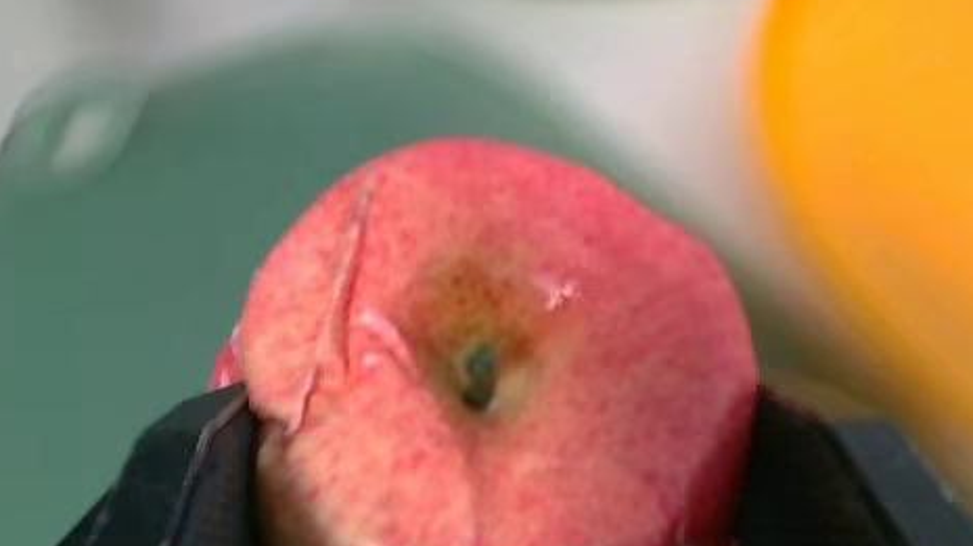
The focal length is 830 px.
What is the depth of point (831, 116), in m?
0.198
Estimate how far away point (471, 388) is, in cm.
8.7
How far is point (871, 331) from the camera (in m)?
0.166
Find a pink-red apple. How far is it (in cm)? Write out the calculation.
Location: (492, 365)
Endpoints: (264, 442), (743, 457)
Apparent size = √((743 − 264)² + (457 − 442)²) = 479 px
Real size ≈ 4.9 cm
Depth = focal length × real size ÷ apparent size = 830 × 4.9 ÷ 479 = 8.5 cm
